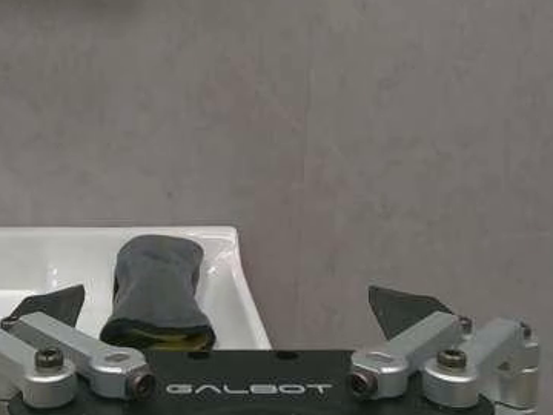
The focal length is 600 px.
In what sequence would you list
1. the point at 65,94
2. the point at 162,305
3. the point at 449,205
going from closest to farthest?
1. the point at 162,305
2. the point at 65,94
3. the point at 449,205

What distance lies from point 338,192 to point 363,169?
40 mm

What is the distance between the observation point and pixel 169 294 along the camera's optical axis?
0.583 meters

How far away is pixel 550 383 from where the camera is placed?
2.915ft

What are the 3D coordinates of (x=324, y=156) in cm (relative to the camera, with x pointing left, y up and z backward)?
(-5.5, 6.2, -72.1)

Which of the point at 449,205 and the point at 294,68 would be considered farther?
the point at 449,205

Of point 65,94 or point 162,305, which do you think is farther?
point 65,94

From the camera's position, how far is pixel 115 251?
669 millimetres

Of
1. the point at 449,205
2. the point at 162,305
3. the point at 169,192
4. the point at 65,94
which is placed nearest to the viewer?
the point at 162,305

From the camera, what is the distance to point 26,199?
65.9 cm

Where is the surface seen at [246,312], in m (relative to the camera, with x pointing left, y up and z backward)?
(0.029, -0.098, -0.573)

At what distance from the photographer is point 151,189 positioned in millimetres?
688

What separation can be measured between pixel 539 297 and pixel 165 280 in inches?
20.22

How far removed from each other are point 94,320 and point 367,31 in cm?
43.8

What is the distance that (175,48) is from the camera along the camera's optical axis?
0.646m

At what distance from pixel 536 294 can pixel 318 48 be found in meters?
0.438

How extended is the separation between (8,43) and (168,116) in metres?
0.191

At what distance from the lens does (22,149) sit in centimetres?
64.2

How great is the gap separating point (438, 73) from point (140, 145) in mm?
357

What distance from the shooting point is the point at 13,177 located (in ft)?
2.128

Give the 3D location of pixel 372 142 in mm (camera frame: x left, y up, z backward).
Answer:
(-112, 79, -728)

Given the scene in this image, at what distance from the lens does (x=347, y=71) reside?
2.285ft

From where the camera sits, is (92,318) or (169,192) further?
(169,192)
